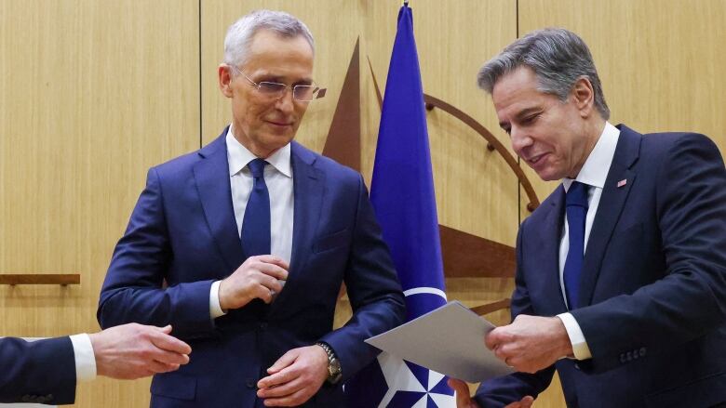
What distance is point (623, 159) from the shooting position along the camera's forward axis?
7.14 feet

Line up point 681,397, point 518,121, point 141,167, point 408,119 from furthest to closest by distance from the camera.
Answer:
point 141,167 > point 408,119 > point 518,121 > point 681,397

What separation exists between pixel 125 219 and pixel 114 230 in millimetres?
64

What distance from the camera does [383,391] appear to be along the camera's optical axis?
2.66 m

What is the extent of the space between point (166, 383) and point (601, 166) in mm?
1294

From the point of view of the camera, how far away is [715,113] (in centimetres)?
432

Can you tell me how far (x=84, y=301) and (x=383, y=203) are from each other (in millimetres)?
1620

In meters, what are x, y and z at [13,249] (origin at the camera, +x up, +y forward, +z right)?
(-0.20, 3.71, -1.54)

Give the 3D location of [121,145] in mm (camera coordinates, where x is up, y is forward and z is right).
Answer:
(263, 3783, -1083)

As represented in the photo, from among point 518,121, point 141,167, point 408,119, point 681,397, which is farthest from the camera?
point 141,167

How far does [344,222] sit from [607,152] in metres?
0.75

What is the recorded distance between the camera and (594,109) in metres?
2.35

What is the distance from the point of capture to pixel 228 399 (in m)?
2.19

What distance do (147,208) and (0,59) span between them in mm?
1882

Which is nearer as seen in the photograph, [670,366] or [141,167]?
[670,366]

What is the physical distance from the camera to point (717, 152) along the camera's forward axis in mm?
2080

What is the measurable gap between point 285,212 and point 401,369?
2.24ft

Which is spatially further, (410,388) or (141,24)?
(141,24)

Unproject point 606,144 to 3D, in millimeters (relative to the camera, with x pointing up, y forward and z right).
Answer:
(160, 2270, 655)

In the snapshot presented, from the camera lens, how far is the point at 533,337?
6.31ft

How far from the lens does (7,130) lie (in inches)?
147

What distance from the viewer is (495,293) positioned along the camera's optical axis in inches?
158
